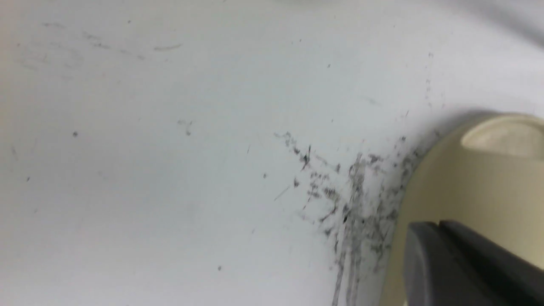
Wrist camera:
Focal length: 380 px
**Question:** How far off is point <225, 239> from whoever took this picture? A rough figure will do.
**Answer:** Around 332 millimeters.

**Question:** Estimate the distance from the camera to point <479, 212>. A rough figure will do.
**Answer:** Around 251 millimeters.

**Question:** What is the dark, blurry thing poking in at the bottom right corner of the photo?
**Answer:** It looks like part of the gripper holding the camera.

**Question:** Checking: how far is the spot @ <467, 177> from my camera right now? A rough figure will do.
**Answer:** Around 267 millimeters.

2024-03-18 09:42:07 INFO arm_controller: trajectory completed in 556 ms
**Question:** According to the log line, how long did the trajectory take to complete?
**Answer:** 556 ms

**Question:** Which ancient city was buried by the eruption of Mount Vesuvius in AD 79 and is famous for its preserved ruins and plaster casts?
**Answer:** Pompeii

**Question:** i need the depth for point <72, 195>
A rough figure will do.
**Answer:** Around 348 millimeters.

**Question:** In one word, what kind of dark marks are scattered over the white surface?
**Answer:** Scuffs

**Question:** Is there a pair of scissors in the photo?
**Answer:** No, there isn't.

